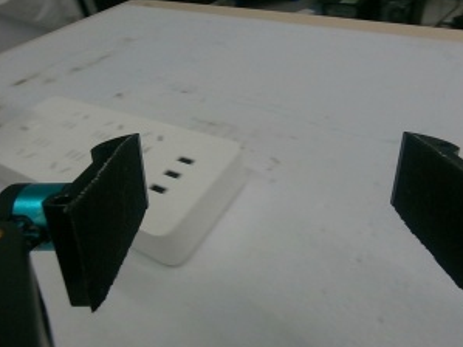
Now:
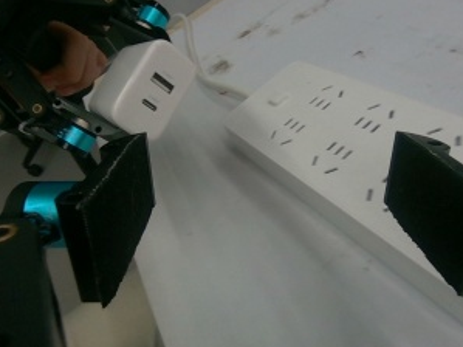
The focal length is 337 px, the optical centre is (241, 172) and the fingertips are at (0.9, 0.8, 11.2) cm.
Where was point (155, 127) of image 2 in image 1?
out of view
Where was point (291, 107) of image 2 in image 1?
[41, 130]
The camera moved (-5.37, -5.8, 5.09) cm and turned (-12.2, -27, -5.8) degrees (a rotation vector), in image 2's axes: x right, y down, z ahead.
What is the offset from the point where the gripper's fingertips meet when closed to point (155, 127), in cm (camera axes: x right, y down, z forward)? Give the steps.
Same point in image 1: out of view, so can't triangulate
Estimated depth ≈ 16.5 cm
Right of the camera = (x - centre x) · depth / focal length = (155 - 241) · 16.5 / 337 = -4.2 cm
Down from the camera = (y - centre y) · depth / focal length = (127 - 172) · 16.5 / 337 = -2.2 cm
Offset = (right, down, depth) - fingertips = (-4.2, -2.2, 16.5) - (0.9, 0.8, 11.2) = (-5.1, -3.0, 5.3) cm
If I closed now, would that point be between the fingertips? no
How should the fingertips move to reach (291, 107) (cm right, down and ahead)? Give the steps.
Same point in image 1: (41, 130)
Lens distortion: small
Corrected for the turn = (41, 130) rotated by (12.2, 27, 5.8) degrees = (223, 53)
Parallax in x = 223 - 291 = -68 px
Pixels from centre = 223 - 241 = -18 px
Depth = (focal length · move right - pixels from centre · move ahead) / parallax = (337 · (-5.37) - (-18) · 5.09) / (-68) = (-1809.69 - (-91.62)) / (-68) = -1718.07 / (-68) = 25.3 cm
Right of the camera = (x - centre x) · depth / focal length = (291 - 241) · 25.3 / 337 = 3.8 cm
Down from the camera = (y - centre y) · depth / focal length = (107 - 172) · 25.3 / 337 = -4.9 cm
Offset = (right, down, depth) - fingertips = (3.8, -4.9, 25.3) - (0.9, 0.8, 11.2) = (2.9, -5.7, 14.1) cm
If I closed now, would that point be between the fingertips? no
